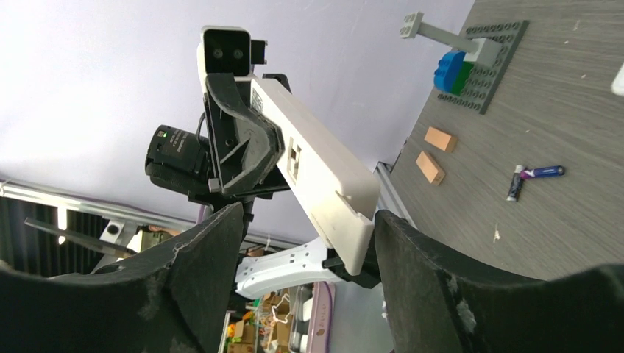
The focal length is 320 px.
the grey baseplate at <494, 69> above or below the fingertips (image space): above
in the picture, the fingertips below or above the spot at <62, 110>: below
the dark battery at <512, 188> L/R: right
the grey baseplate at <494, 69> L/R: right
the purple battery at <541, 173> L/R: right
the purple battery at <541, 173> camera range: 32.9cm
